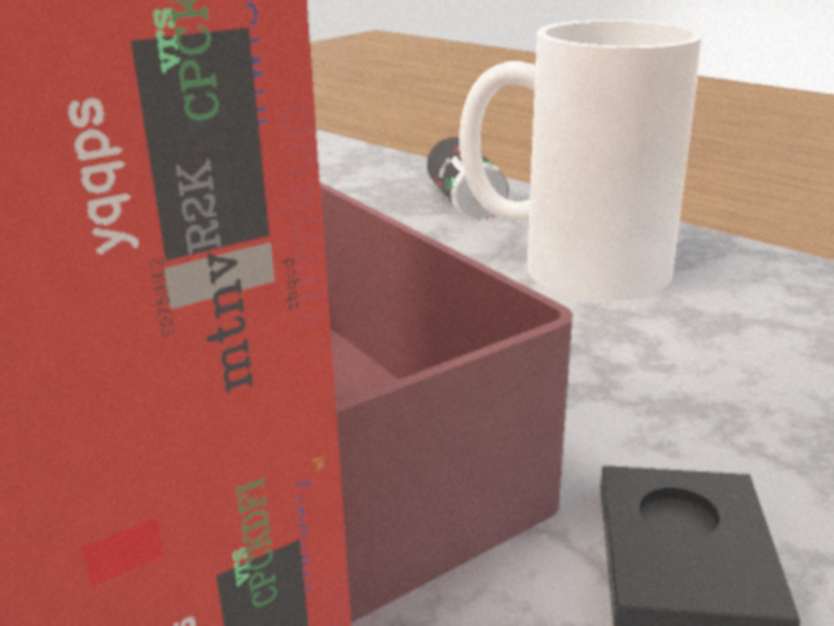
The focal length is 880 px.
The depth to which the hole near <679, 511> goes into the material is 0.4 cm.
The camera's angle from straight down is 63 degrees.
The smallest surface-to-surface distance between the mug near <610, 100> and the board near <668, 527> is 13.9 cm.
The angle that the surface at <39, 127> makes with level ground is 90 degrees.
